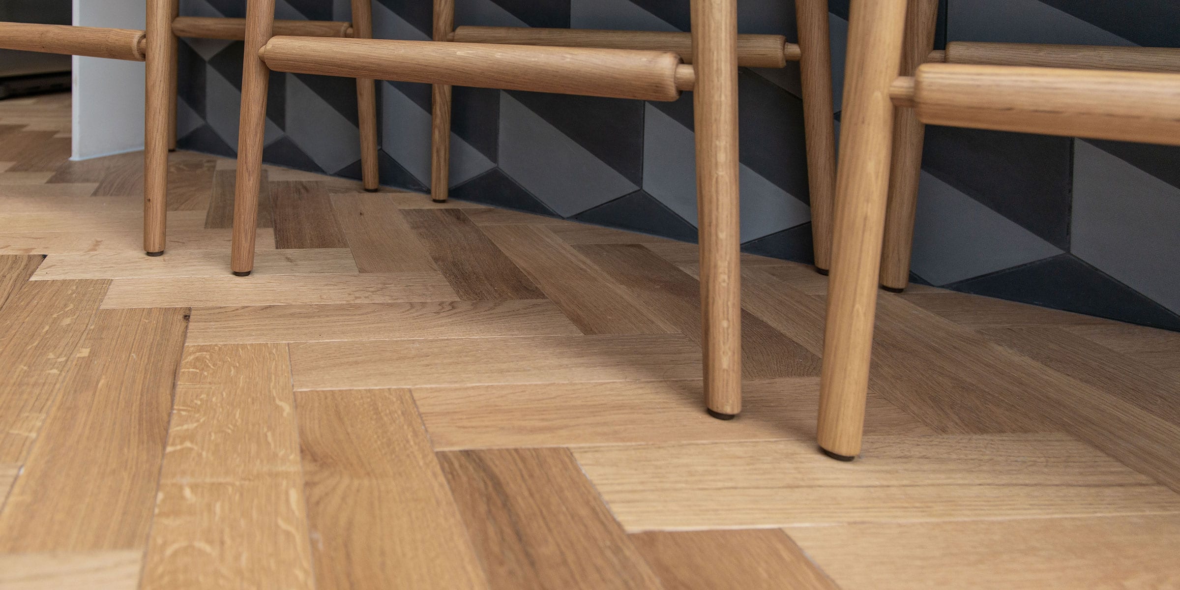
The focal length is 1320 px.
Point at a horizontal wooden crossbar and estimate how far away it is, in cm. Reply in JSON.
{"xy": [482, 65], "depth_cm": 102.5}
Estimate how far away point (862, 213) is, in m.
0.876
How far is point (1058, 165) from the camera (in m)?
1.283
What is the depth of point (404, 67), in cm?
107.7
